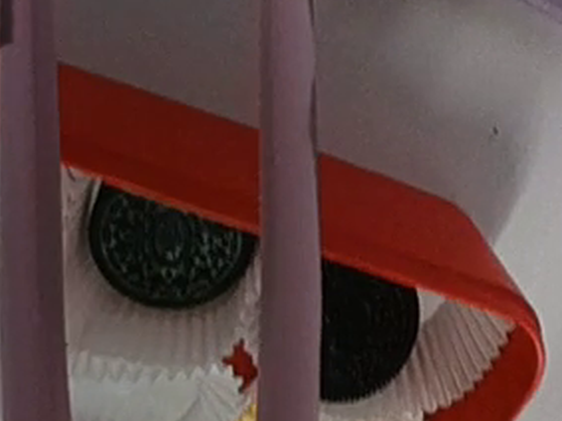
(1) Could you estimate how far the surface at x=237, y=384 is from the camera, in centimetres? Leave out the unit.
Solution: 19.0
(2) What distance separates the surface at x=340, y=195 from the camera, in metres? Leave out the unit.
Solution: 0.167
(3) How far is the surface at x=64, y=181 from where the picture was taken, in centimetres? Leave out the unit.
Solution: 15.9
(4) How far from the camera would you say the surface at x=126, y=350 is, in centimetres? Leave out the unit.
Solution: 18.4
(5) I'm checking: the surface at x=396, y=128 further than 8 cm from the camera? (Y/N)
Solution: Y
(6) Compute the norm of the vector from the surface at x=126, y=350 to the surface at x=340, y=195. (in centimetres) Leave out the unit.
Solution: 7.4
